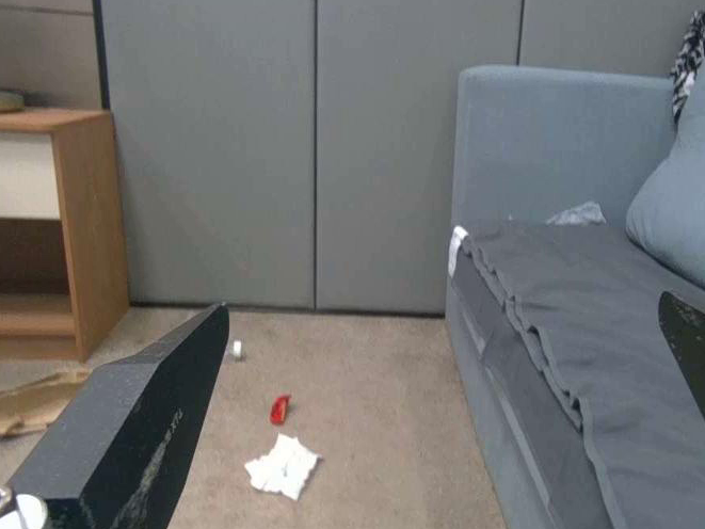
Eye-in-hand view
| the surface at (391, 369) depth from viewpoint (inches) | 52.9 |
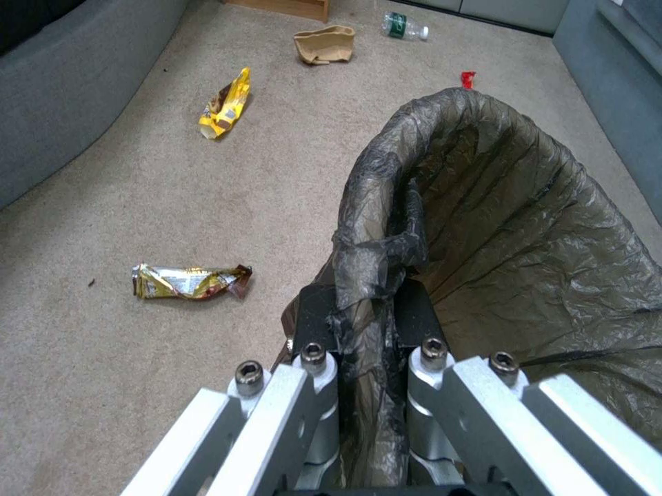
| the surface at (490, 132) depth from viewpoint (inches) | 6.5 |
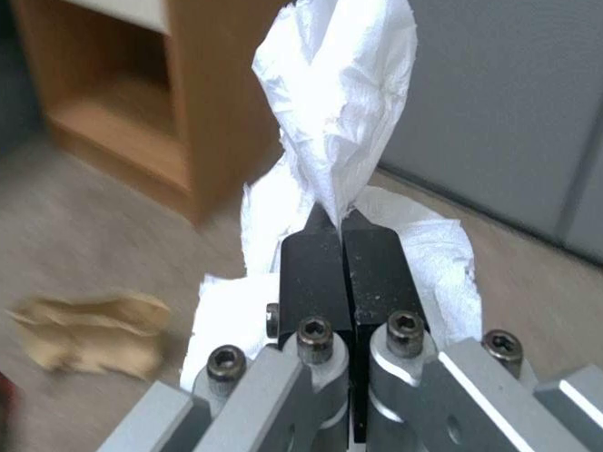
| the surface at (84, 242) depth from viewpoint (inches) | 30.0 |
